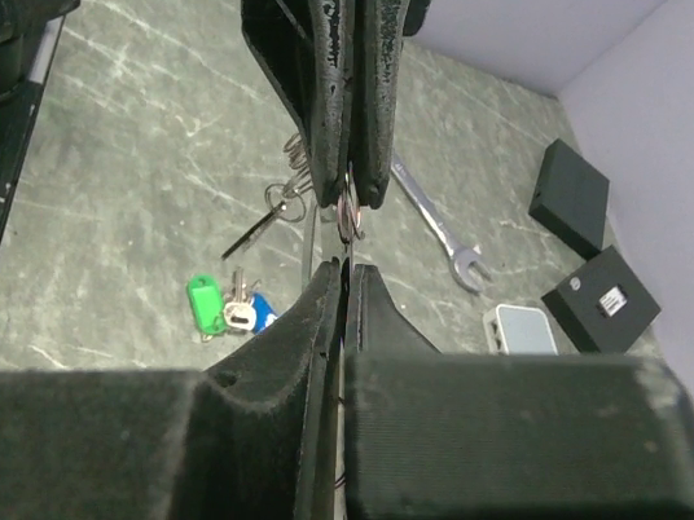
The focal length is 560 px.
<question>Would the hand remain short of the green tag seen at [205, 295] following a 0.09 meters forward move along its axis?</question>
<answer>yes</answer>
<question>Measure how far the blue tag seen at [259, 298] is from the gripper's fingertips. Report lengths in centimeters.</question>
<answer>31.4 centimeters</answer>
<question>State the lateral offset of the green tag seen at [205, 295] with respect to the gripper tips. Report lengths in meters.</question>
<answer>left 0.122 meters</answer>
